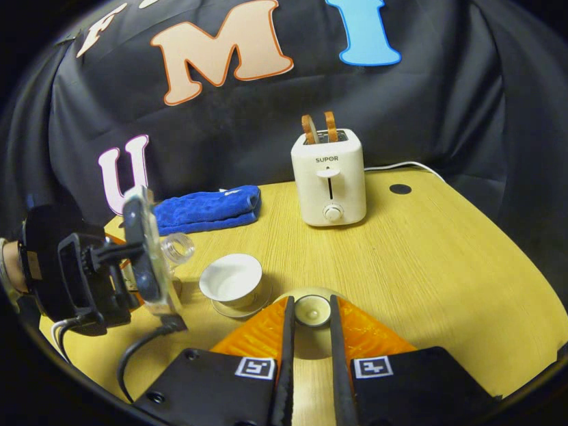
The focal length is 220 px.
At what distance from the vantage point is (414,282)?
0.244 m

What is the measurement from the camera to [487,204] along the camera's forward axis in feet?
1.539

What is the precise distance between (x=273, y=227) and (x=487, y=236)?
0.422m

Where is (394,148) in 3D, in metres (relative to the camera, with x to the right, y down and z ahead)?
(0.295, -0.201, 0.517)

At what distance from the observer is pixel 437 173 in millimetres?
518

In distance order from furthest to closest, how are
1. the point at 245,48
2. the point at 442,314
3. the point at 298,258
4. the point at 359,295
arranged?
the point at 245,48
the point at 298,258
the point at 359,295
the point at 442,314

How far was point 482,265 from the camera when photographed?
0.216m

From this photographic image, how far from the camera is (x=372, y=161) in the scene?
1.823 feet

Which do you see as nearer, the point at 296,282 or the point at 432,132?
the point at 296,282

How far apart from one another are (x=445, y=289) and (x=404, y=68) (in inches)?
22.56

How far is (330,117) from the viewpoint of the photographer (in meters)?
0.388

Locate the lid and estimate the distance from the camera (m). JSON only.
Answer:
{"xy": [312, 310], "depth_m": 0.131}

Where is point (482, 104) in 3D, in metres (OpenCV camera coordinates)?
(0.547, -0.353, 0.348)

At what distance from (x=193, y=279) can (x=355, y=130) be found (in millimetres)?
540

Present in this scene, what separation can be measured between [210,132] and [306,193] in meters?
0.402

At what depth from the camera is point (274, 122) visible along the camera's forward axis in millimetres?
556

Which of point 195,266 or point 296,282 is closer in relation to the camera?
point 296,282

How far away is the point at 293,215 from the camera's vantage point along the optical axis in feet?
1.594
